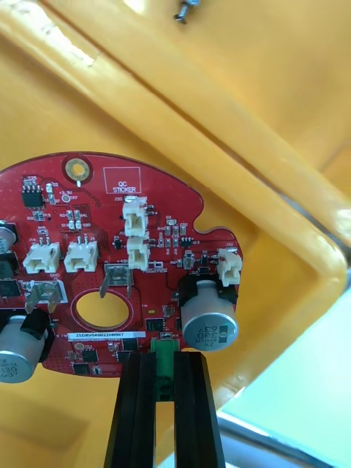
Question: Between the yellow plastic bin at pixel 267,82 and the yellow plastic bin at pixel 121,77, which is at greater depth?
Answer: Farther: the yellow plastic bin at pixel 267,82

